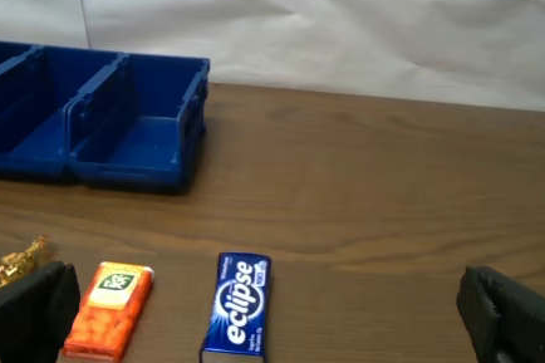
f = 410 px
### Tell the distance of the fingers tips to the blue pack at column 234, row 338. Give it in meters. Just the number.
0.169

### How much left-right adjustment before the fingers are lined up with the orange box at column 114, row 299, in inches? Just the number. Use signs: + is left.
4.1

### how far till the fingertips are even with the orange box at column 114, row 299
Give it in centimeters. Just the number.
10.8

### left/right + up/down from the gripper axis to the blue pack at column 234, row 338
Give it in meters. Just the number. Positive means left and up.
(0.025, -0.144)

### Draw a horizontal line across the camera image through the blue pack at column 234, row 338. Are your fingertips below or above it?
above

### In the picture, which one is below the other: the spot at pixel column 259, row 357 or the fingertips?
the spot at pixel column 259, row 357

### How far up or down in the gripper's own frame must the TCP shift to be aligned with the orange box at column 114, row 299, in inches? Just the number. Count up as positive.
-5.5

